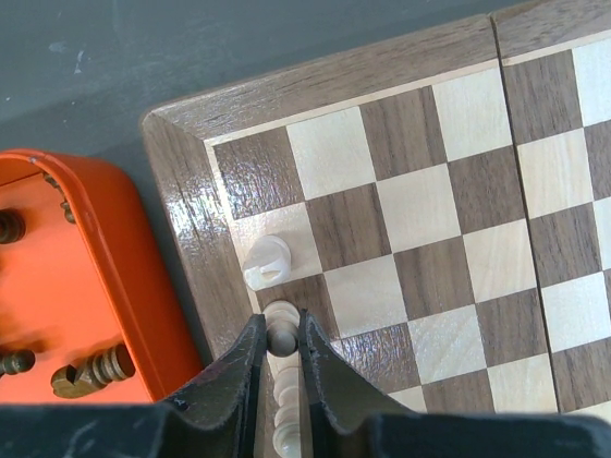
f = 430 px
**Question:** In gripper-forward terms, how far away is the orange tray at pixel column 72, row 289 from the tips in meters?
**Answer:** ~0.040 m

**Question:** How far do the fingertips need to slide left or right to match up with the orange tray in meters?
**Answer:** left 0.102 m

